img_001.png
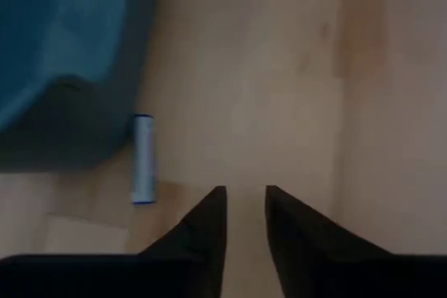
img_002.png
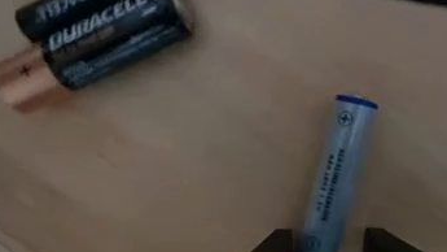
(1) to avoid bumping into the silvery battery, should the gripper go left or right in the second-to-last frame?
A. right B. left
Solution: A. right
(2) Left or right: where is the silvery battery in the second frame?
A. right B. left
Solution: A. right
